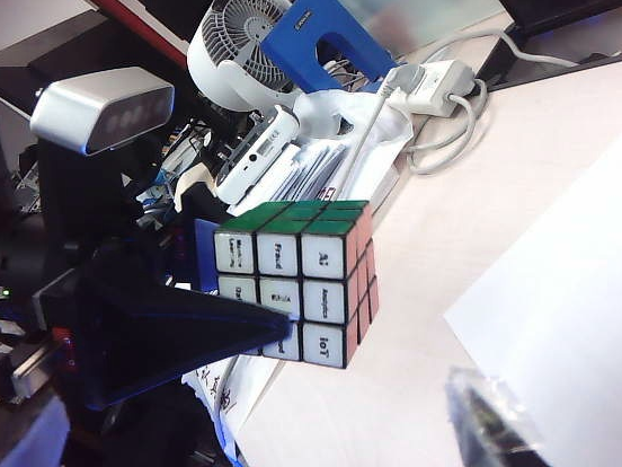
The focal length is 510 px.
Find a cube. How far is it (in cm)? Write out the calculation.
Pixel: (329, 345)
Opposite edges: (302, 342), (356, 342)
Apparent span = 356 - 302 = 54 px
Actual span ≈ 2.3 cm
Distance from the camera = focal length · actual span / apparent span = 510 · 2.3 / 54 = 21.7 cm
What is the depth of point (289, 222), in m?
0.22
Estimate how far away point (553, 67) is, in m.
0.49
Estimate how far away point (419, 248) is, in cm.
47.8
